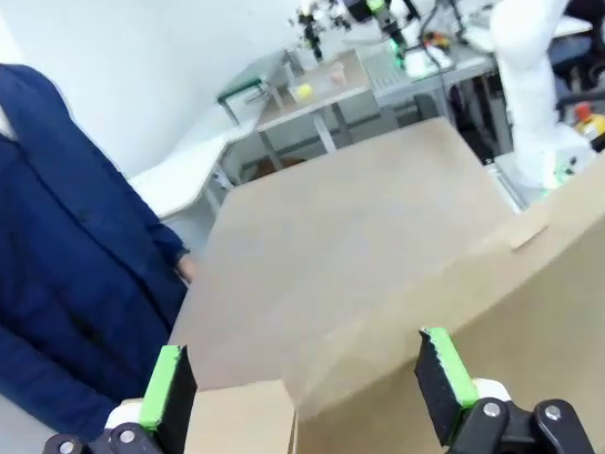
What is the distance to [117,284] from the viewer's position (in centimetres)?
59.9

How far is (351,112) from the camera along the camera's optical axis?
3.30 metres

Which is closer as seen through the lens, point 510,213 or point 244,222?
point 510,213

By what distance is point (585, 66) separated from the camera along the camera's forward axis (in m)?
1.77

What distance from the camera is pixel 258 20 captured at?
310.0 cm

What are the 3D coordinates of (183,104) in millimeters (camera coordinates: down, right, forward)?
(-1071, -1021, 3291)

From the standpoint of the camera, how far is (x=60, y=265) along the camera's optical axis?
1.698ft

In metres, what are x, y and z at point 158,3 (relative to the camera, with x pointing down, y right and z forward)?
(-1.994, -1.245, 3.029)

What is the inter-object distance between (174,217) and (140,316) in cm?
68.5

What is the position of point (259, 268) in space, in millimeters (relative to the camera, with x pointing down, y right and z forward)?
(73, -77, 716)

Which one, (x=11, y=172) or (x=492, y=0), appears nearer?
(x=11, y=172)

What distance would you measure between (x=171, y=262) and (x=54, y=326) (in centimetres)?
37.3

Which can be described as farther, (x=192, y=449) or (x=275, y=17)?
(x=275, y=17)

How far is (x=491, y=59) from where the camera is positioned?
166.9 cm

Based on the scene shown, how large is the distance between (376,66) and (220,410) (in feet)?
7.89

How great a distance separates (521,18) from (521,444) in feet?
2.44

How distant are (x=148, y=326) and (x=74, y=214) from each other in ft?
0.76

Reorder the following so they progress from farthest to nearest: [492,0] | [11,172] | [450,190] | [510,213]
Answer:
[492,0], [450,190], [510,213], [11,172]

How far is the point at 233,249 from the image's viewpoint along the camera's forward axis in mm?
809

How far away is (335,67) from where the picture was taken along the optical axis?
98.07 inches

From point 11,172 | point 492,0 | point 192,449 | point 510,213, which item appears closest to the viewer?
point 192,449

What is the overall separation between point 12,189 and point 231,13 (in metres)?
3.17

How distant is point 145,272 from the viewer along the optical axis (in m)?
0.68
